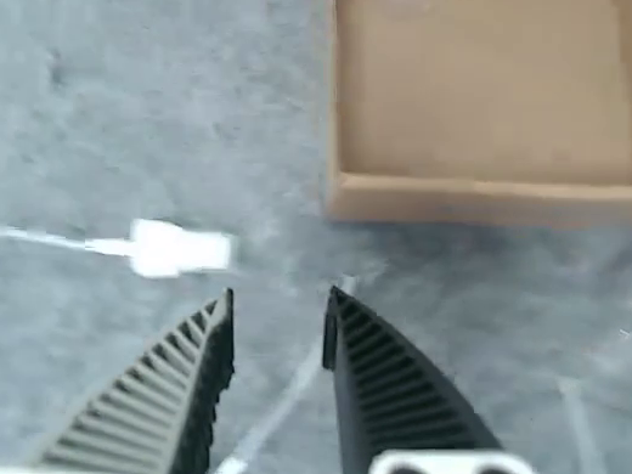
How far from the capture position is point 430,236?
0.232 metres

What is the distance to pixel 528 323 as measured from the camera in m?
0.234

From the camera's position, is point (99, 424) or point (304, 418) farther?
point (304, 418)

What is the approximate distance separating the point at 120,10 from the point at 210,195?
0.288 ft

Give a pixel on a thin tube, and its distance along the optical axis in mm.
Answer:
[281,402], 222 mm

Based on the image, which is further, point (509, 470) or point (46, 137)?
point (46, 137)

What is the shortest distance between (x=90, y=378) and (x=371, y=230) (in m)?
0.130

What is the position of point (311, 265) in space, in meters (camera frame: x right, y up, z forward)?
(-0.002, -0.012, 0.228)

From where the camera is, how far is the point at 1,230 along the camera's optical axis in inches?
8.73

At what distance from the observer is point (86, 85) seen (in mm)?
226

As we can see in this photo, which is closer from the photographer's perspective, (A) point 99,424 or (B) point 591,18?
(A) point 99,424

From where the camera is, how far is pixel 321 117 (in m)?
0.232

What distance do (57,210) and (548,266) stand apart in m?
0.205

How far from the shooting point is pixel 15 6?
0.225m

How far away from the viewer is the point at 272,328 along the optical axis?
22.3 centimetres

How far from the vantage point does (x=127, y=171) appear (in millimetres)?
226

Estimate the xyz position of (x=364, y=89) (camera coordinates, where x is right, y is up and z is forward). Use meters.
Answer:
(0.021, 0.064, 0.236)

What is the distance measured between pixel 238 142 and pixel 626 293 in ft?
0.564
